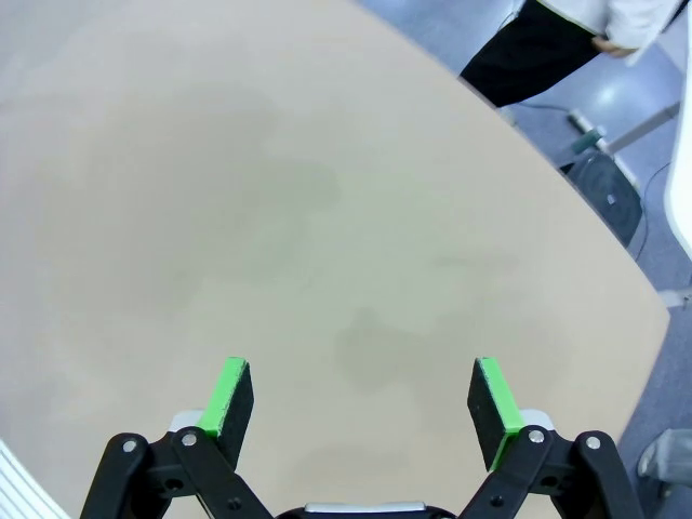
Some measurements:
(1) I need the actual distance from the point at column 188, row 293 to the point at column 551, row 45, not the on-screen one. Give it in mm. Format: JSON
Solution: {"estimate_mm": 835}
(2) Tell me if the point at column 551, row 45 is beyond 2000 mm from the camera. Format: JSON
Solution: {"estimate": false}
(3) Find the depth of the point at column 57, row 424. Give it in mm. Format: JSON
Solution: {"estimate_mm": 263}
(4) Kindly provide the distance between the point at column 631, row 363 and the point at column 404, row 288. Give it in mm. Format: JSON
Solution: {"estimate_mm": 300}
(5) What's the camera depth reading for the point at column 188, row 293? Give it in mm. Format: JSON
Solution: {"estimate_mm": 304}
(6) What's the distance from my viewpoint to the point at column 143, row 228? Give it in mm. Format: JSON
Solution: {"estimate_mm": 306}
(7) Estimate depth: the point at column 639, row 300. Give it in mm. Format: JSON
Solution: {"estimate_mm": 383}
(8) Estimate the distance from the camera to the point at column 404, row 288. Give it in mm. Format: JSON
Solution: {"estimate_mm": 334}
